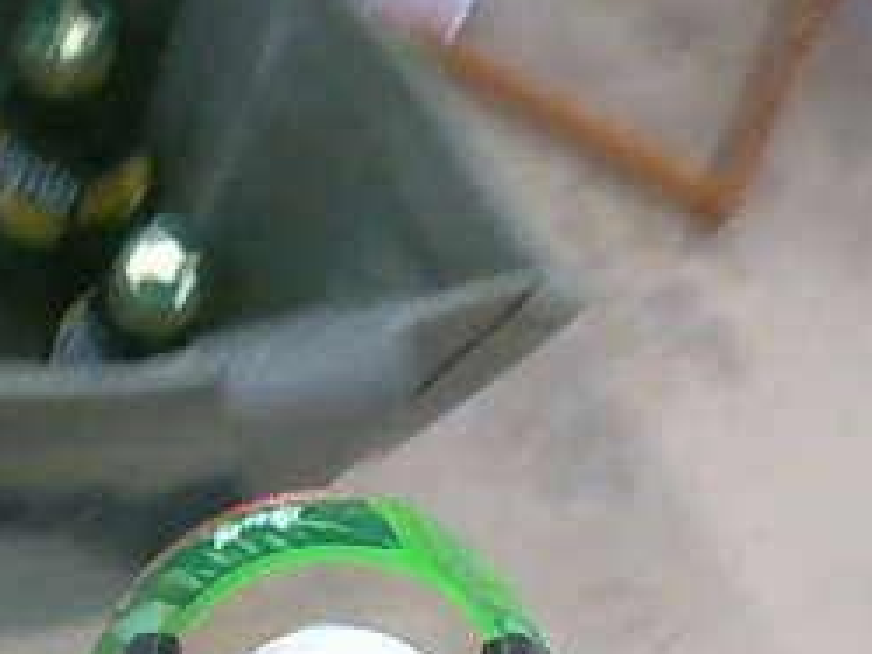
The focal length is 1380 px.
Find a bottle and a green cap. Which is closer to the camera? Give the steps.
Bottle: at (64, 176), depth ≈ 45.2 cm
Green cap: at (64, 40), depth ≈ 40.1 cm
Depths: 40.1 < 45.2
Closer: green cap
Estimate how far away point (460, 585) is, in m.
0.16
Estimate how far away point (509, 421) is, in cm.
61.2
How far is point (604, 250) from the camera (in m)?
0.64
